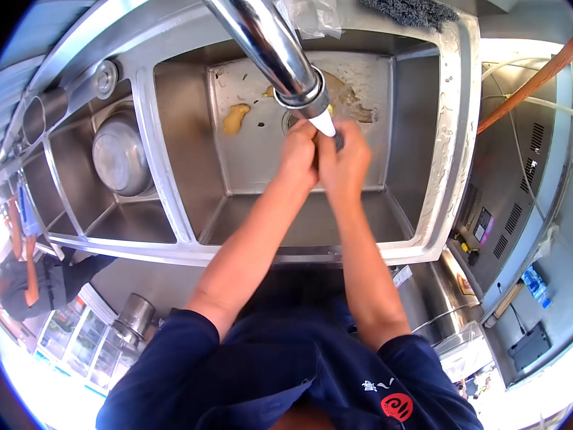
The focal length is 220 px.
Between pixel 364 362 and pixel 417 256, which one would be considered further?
pixel 417 256

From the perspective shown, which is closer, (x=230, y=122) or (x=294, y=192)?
(x=294, y=192)

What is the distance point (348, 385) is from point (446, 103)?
17.15 inches

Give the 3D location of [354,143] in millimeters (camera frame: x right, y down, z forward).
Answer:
(98, -103, 297)

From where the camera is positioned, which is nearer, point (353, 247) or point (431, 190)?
point (353, 247)

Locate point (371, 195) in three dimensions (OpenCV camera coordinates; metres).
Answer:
(0.257, -0.058, 0.632)

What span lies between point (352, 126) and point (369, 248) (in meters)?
0.191

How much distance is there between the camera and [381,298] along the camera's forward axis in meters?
0.311

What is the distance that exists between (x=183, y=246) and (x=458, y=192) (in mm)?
650

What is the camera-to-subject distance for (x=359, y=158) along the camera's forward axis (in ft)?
1.000

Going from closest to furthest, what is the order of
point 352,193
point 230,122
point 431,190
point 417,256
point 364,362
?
point 364,362 → point 352,193 → point 431,190 → point 417,256 → point 230,122

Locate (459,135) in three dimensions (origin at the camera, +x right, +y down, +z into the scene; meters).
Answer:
(0.311, -0.143, 0.287)

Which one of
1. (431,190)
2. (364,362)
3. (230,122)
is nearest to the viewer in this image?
(364,362)

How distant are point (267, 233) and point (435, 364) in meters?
0.313

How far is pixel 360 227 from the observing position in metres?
0.322

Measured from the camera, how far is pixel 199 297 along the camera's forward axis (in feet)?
0.963

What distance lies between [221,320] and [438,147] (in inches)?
18.12

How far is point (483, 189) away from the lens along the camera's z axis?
99.6cm

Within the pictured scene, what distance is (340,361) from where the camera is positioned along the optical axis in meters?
0.206

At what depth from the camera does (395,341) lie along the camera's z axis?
0.251 m

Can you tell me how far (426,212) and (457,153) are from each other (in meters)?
0.140

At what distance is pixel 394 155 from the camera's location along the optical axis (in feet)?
1.767

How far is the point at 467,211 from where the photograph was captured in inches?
36.07
